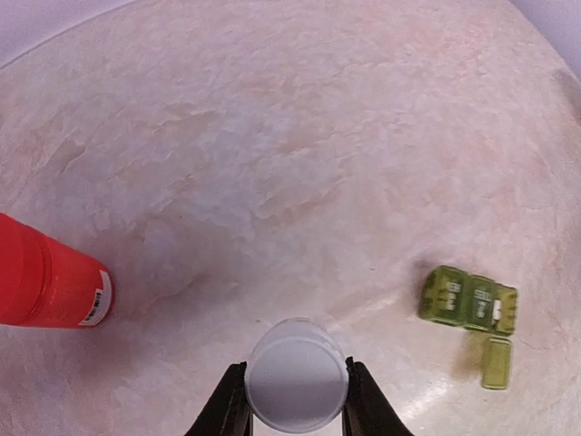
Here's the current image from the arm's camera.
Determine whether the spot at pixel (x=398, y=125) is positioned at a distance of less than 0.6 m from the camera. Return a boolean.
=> True
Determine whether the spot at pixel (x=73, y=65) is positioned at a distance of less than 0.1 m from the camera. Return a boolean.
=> False
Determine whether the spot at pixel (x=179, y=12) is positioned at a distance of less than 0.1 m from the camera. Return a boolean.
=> False
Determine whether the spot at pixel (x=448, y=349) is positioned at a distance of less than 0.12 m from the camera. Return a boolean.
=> False
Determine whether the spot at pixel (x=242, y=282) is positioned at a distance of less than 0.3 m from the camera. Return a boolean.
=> True
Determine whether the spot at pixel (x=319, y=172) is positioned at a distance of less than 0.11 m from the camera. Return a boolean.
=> False
